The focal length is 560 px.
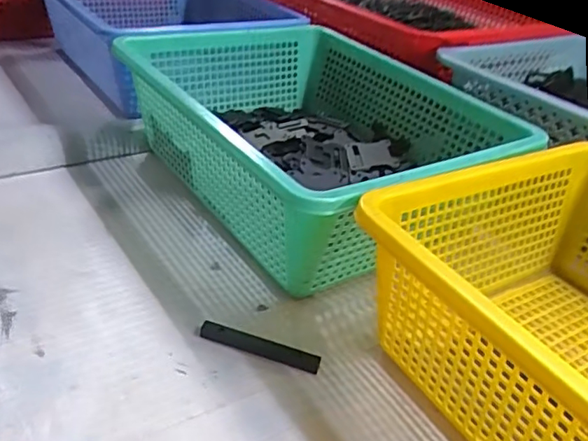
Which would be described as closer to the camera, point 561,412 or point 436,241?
point 561,412

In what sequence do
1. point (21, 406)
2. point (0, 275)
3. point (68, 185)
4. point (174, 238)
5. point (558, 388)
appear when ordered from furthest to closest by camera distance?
point (68, 185) → point (174, 238) → point (0, 275) → point (21, 406) → point (558, 388)

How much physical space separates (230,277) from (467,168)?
17.7cm

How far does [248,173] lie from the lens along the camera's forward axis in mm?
361

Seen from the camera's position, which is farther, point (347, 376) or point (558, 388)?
point (347, 376)

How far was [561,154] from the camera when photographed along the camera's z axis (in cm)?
39.6

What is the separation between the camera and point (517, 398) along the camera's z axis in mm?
254

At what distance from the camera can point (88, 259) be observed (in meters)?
0.40

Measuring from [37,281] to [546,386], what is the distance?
12.22 inches

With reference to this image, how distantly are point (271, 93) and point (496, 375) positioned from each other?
41.3 centimetres

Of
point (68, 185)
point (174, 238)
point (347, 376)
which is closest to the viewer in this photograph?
point (347, 376)

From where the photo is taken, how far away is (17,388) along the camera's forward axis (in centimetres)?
30.3

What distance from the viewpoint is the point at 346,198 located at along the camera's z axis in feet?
1.01

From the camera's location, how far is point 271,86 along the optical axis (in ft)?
1.94

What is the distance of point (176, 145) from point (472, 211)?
0.807 feet

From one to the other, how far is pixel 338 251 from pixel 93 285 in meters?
0.17

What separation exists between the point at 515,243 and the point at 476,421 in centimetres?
15.8

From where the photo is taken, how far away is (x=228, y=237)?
1.433 feet

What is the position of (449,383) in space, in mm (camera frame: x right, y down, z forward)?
(83, 87, 298)

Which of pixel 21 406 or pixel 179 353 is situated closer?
pixel 21 406

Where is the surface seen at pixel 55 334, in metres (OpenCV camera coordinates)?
(-0.143, 0.069, 0.336)

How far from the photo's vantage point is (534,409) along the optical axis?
0.806 ft

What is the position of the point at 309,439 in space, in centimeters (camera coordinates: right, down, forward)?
(0.8, 11.6, 29.6)
